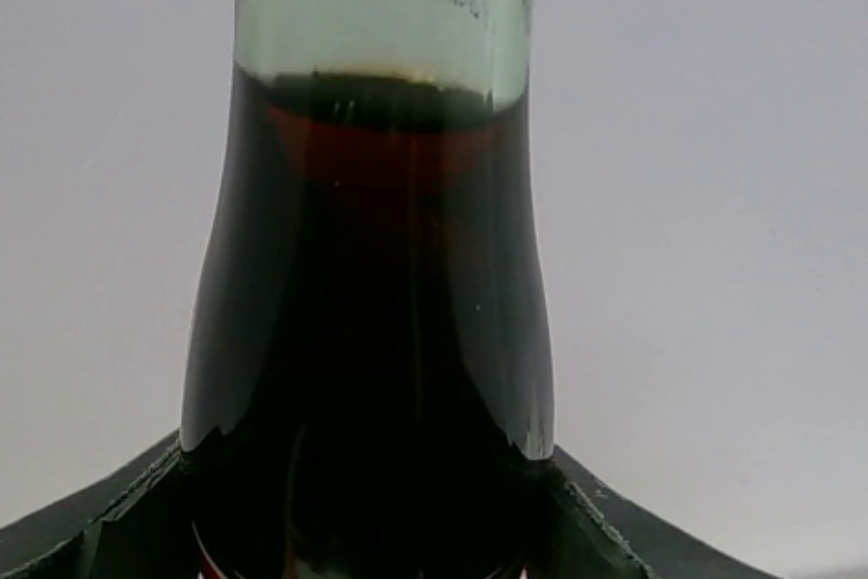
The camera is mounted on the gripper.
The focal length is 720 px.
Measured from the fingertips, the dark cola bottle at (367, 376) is 5.9 centimeters away.
